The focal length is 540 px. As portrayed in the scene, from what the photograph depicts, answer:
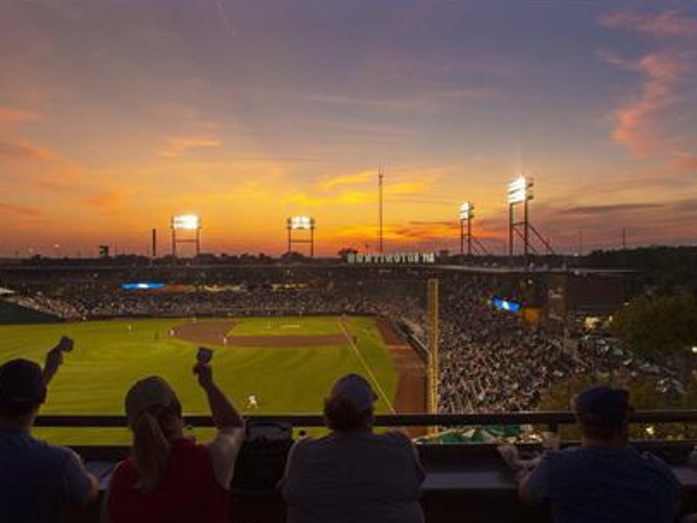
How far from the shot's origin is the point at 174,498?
178cm

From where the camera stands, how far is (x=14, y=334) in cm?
4330

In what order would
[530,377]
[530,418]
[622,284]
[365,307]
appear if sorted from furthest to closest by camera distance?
[365,307] > [622,284] > [530,377] > [530,418]

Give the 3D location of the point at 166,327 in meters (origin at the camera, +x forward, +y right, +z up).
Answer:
(48.08, -16.77, -6.09)

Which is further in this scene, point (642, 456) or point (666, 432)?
point (666, 432)

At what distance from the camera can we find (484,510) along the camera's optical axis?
9.96 ft

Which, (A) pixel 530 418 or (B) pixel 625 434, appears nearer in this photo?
(B) pixel 625 434

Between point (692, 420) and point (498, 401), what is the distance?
19539 mm

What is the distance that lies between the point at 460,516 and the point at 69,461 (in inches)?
81.5

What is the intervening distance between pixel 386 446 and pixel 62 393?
27.0m

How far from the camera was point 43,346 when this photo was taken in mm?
37432

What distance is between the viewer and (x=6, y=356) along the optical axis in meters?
33.1

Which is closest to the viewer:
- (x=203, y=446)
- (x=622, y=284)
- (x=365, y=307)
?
(x=203, y=446)

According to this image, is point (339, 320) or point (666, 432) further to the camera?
point (339, 320)

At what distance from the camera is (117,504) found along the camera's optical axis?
1819 millimetres

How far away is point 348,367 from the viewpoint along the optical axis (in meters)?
31.3

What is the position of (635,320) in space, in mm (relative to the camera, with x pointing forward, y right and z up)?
(30429, 15194, -3200)

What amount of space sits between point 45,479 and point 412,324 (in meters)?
46.3

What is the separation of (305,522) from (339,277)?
75778 mm

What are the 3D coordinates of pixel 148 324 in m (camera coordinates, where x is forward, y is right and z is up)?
(51.00, -19.51, -6.14)

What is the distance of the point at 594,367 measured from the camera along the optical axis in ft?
92.1

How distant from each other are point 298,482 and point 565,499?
105 centimetres

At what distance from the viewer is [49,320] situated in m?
51.6
